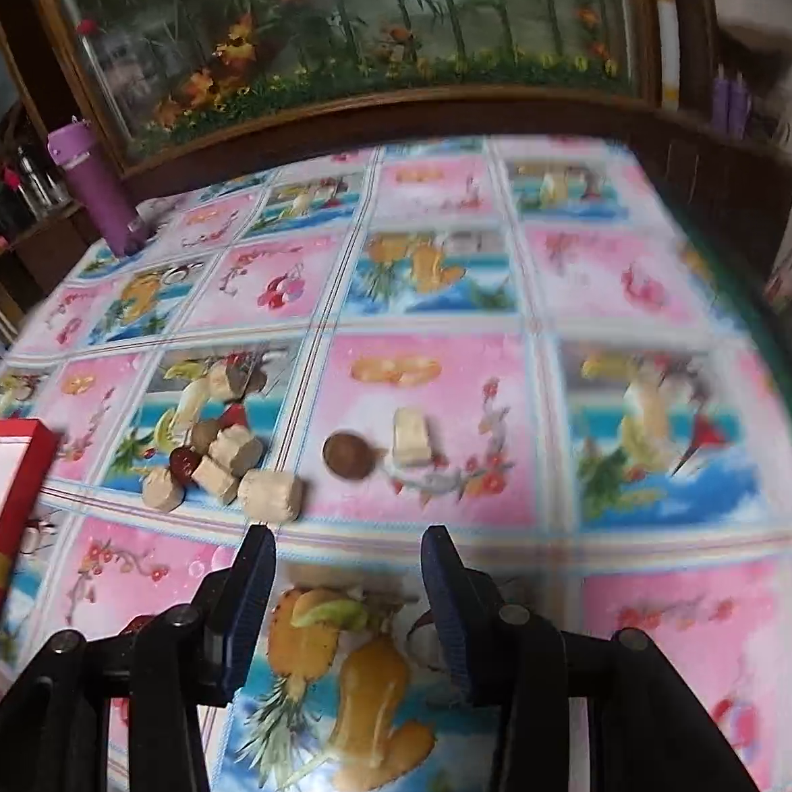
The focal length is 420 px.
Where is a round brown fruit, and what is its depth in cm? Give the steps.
Location: (344, 453)
Edges: (326, 439), (371, 473)
Span in pixels = √((371 − 326)² + (473 − 439)²) = 56 px
Actual span ≈ 2.7 cm
Distance = focal length × actual span ÷ span in pixels = 420 × 2.7 ÷ 56 = 20.2 cm
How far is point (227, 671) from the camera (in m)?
0.07
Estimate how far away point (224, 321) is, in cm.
31.5
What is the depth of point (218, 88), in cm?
91.2
